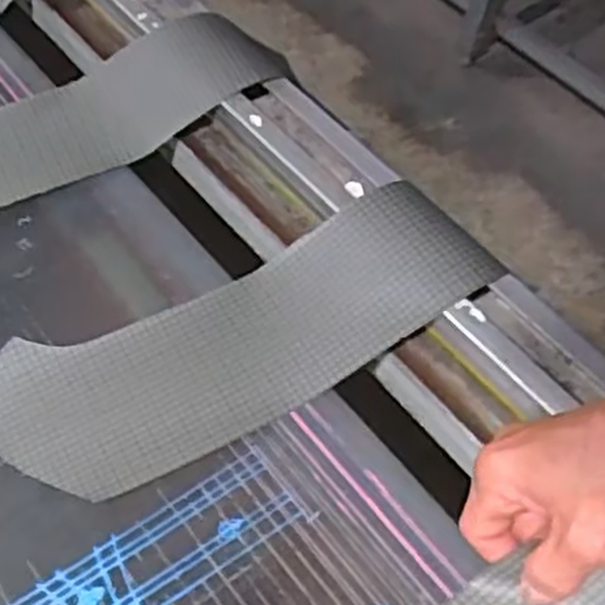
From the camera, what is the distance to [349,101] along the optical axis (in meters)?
1.551

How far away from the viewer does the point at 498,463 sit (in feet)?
1.283

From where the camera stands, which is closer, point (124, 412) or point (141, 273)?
point (124, 412)

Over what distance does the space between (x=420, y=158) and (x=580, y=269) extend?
33.1 cm

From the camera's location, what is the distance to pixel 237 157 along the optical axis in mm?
551

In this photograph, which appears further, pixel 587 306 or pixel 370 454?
pixel 587 306

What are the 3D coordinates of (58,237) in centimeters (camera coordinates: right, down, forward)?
(-16.2, -4.3, 51.2)

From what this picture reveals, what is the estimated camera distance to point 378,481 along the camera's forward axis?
1.462 feet

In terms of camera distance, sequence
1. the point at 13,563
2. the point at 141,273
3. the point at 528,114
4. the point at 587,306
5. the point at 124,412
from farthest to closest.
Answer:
the point at 528,114, the point at 587,306, the point at 141,273, the point at 124,412, the point at 13,563

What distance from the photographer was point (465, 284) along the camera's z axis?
1.565 feet

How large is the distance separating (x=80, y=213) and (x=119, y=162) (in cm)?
5.0

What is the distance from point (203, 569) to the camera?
1.341 feet

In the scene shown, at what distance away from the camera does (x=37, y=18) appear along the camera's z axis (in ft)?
2.144

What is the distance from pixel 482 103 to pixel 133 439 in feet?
3.992

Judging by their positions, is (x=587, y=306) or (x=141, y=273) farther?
(x=587, y=306)

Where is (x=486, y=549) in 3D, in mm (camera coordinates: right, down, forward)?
(89, 122, 410)

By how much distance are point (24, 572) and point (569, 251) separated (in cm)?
114.9

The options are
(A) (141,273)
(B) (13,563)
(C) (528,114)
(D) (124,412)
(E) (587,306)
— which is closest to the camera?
(B) (13,563)

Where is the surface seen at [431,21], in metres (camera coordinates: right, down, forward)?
(0.234, -0.525, 1.580)

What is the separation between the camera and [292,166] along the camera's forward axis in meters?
0.522

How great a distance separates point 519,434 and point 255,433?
0.454 ft

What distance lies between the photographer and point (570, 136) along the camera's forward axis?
1.457m

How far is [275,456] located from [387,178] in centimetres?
18.7
